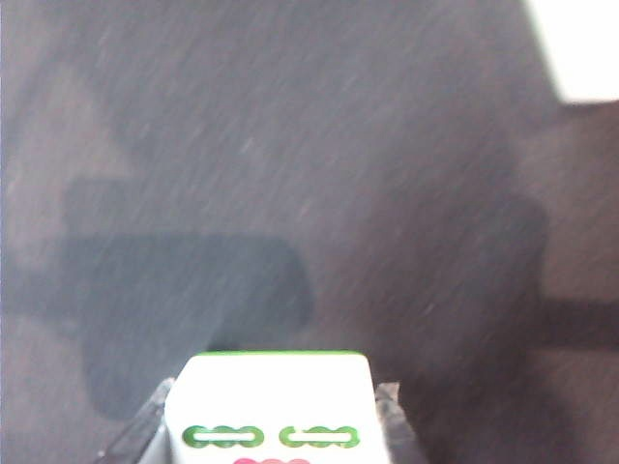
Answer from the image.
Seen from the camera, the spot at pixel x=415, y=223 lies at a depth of 9.8 cm.
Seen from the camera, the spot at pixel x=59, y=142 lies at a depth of 10.1 cm.
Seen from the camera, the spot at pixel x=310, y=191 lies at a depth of 9.8 cm.
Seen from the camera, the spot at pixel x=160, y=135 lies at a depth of 9.8 cm.
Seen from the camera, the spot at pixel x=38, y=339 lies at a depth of 11.6 cm.
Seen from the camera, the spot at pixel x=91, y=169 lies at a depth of 10.2 cm.
